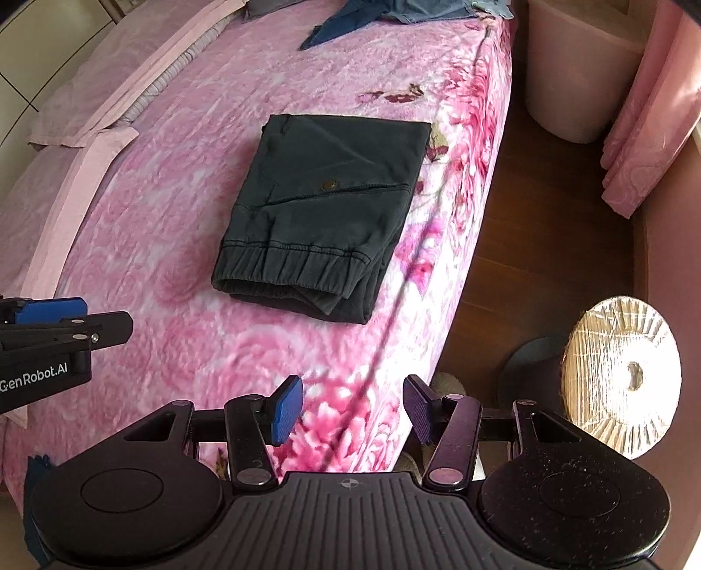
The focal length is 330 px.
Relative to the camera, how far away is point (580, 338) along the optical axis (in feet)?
1.283

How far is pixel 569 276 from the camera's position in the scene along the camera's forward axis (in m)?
0.791

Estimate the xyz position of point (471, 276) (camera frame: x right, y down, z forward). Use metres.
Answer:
(0.322, -0.074, 0.850)

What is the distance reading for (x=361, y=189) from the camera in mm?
334

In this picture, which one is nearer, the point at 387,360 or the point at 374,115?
the point at 387,360

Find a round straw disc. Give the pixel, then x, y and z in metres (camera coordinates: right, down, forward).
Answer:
(621,376), at (0.408, 0.110, 0.361)

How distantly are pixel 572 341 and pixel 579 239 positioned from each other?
62.2 cm

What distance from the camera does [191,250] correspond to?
446mm

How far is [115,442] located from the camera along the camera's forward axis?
5.7 cm

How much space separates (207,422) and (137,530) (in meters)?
0.046

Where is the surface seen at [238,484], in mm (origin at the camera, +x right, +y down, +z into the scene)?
(-23, 36, 55)

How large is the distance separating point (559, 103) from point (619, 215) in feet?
1.421

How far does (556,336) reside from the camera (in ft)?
2.435

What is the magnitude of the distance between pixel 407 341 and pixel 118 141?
2.570 feet

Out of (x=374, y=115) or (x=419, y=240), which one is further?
(x=374, y=115)

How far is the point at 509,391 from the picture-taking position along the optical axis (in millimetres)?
729

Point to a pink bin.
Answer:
(574, 70)

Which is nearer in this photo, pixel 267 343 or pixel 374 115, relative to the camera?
pixel 267 343

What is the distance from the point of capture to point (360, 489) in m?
0.055
